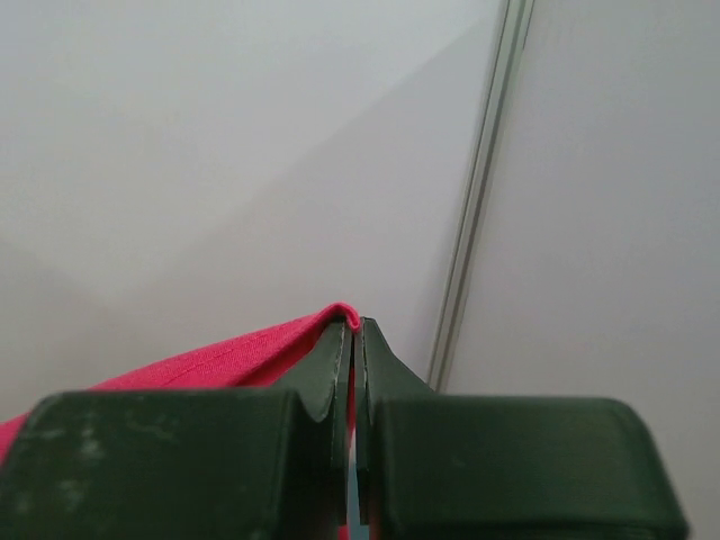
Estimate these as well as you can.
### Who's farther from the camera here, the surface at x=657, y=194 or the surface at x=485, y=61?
The surface at x=485, y=61

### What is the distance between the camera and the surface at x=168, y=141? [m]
0.613 m

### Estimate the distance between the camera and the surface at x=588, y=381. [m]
0.472 m

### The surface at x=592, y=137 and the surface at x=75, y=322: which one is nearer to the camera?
The surface at x=592, y=137

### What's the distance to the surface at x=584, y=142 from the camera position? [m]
0.511 m

